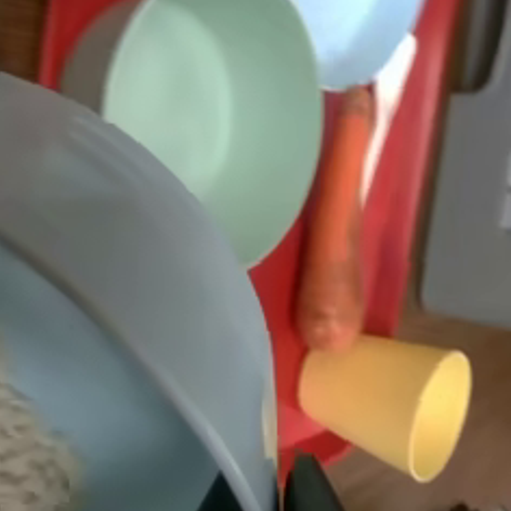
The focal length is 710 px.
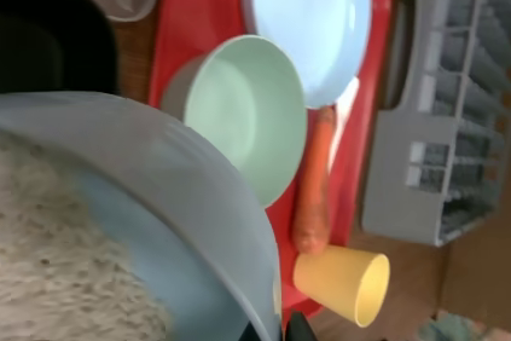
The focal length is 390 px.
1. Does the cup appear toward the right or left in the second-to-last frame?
right
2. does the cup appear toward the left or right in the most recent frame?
right
